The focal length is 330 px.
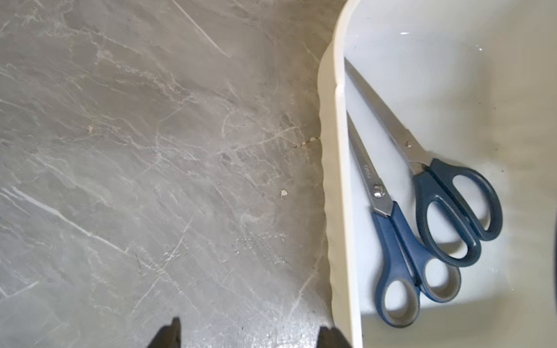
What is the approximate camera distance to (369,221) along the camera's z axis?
0.825 feet

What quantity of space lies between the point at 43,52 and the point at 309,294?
0.792ft

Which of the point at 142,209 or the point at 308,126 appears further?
the point at 308,126

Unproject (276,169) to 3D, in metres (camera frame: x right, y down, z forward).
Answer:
(-0.002, -0.004, 0.237)

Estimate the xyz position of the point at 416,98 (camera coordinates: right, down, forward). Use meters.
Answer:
(0.102, -0.053, 0.256)

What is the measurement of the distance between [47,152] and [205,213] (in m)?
0.11

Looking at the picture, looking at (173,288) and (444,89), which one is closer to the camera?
(173,288)

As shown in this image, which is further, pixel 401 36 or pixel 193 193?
pixel 401 36

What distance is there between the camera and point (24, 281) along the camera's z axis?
202 mm

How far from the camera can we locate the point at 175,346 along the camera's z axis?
8.7cm

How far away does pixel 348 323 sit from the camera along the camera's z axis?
18.9 centimetres

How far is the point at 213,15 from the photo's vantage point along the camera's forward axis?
225mm

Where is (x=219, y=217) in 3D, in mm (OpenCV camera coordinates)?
(-42, 28, 228)

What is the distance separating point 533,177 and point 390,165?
0.10 metres

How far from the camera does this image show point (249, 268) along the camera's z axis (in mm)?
233

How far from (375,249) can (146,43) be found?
0.703 ft

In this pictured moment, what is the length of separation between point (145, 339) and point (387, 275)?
174mm

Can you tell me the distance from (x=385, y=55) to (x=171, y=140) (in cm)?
16.7

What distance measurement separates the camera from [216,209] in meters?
0.23

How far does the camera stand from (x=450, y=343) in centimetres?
26.5

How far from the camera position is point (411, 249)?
0.818 ft
